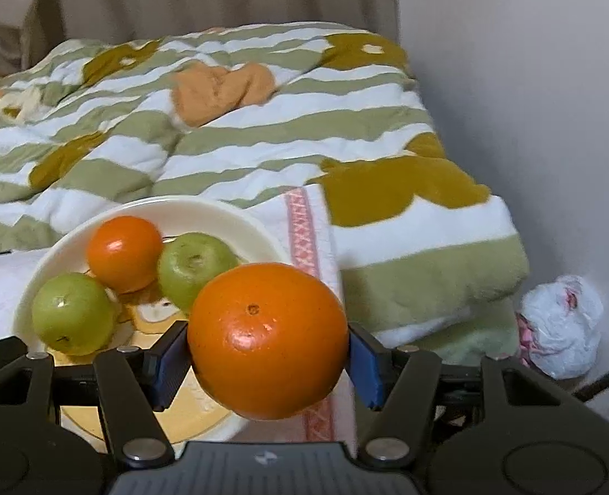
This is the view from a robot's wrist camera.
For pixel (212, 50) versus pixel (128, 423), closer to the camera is pixel (128, 423).
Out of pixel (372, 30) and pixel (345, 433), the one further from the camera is pixel (372, 30).
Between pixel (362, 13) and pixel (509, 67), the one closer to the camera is pixel (509, 67).
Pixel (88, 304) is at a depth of 22.1 cm.
